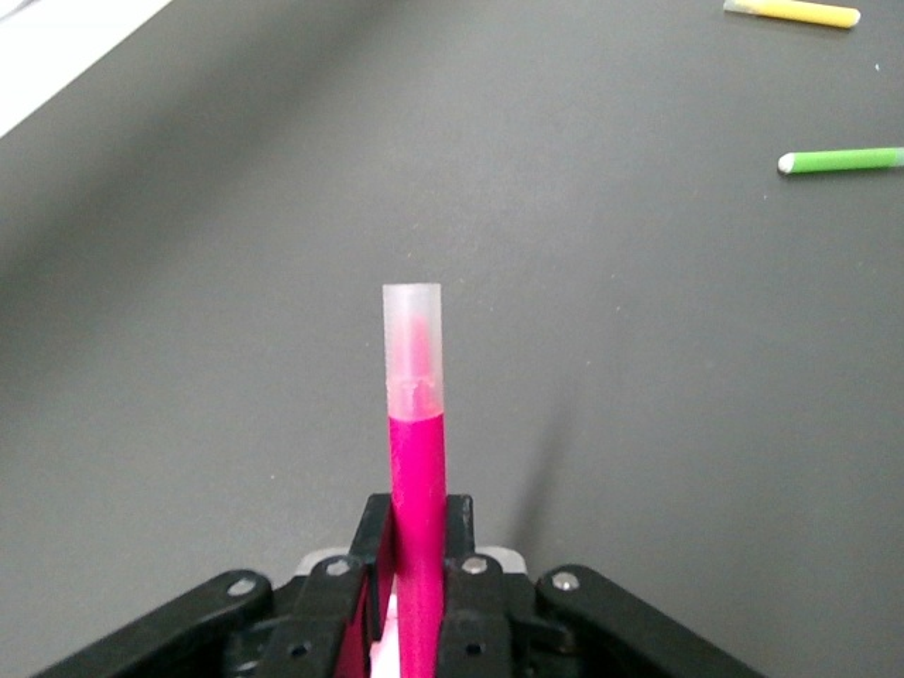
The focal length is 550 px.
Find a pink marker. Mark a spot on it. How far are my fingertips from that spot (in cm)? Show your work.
Where the fingertips would meet: pixel (421, 552), depth ≈ 16.4 cm
Pink marker: pixel (413, 321), depth ≈ 13.6 cm
Forward = object depth - fingertip depth = 13.6 - 16.4 = -2.8 cm
Right of the fingertips ≈ 0.0 cm
Down from the fingertips ≈ -6.8 cm
Total distance = sqrt(forward^2 + right^2 + down^2) = sqrt((-2.8)^2 + 0.0^2 + (-6.8)^2) = 7.4 cm
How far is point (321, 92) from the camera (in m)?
0.491
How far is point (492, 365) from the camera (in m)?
0.363
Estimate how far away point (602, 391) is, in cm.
35.6
